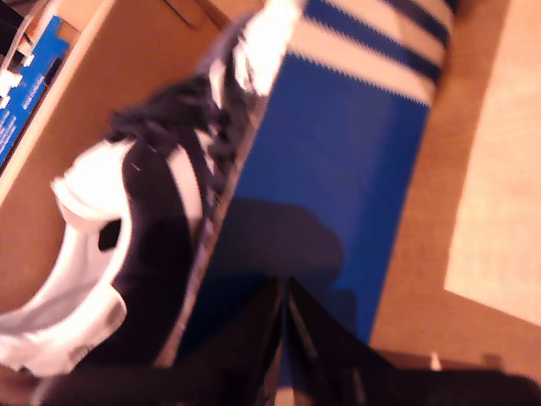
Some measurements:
Estimate the camera's range to the surface at (438,301). Give it in centimeters. No need to be exact. Number only. 18
Estimate the camera's range to the surface at (293,311). Give it in centimeters. No need to be exact. Number only. 11
Estimate the camera's range to the surface at (337,335). Give it in centimeters. No need to be exact. Number only. 9
